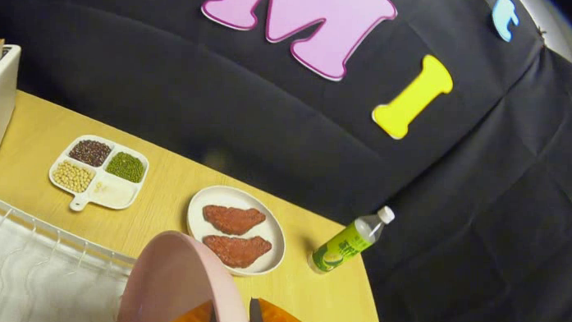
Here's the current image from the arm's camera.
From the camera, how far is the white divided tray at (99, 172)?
359 mm
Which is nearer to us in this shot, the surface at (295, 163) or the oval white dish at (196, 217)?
the oval white dish at (196, 217)
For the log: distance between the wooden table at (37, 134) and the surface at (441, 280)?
1194 mm
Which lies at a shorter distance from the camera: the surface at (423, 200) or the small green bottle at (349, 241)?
the small green bottle at (349, 241)
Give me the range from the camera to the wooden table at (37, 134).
339 mm
